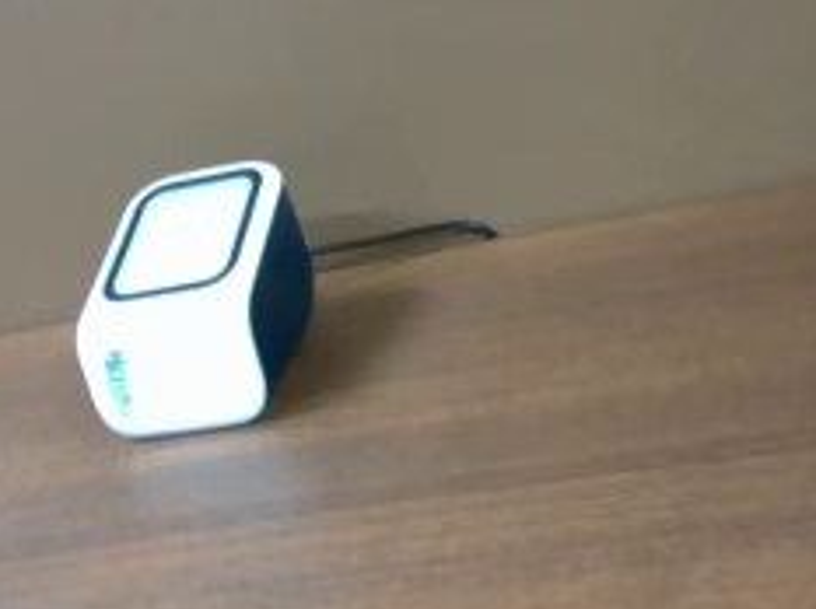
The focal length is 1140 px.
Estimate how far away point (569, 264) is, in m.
0.592
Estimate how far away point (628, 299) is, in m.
0.545
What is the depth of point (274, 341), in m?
0.542
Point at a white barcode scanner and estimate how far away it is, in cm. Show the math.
Position in the image: (197, 306)
Edge pixels: (83, 319), (311, 281)
Size in pixels = √((311 − 83)² + (319 − 281)²) = 231 px
Actual size ≈ 11.1 cm
Distance = focal length × actual size ÷ size in pixels = 1140 × 11.1 ÷ 231 = 54.8 cm
